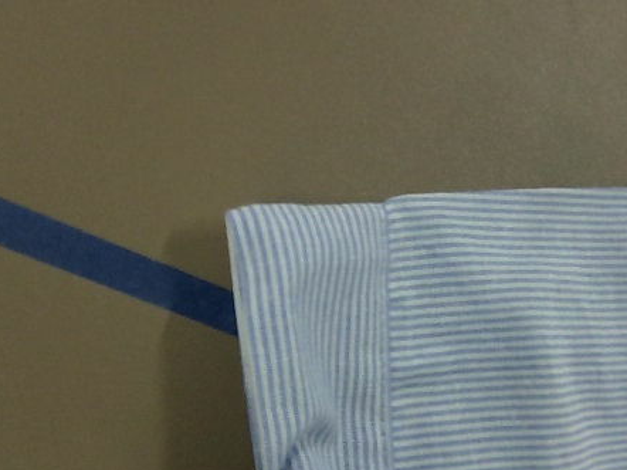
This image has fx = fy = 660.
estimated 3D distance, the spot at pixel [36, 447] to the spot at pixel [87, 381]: 1.8 cm
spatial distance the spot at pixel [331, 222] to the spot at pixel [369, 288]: 2.0 cm
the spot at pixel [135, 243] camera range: 15.2 cm
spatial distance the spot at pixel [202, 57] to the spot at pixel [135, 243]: 4.9 cm
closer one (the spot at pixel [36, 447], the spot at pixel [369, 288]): The spot at pixel [36, 447]
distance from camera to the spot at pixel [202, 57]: 16.1 cm
